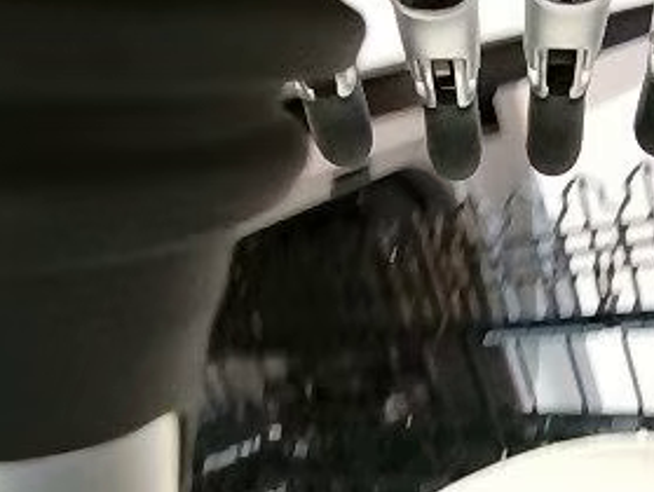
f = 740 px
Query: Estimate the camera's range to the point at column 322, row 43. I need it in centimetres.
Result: 7.0
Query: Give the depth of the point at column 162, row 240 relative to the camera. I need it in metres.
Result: 0.065
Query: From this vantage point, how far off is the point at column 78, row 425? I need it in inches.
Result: 2.7
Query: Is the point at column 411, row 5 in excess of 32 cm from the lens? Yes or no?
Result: no
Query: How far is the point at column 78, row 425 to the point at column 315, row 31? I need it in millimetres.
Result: 40
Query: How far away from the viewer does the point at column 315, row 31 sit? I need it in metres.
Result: 0.069
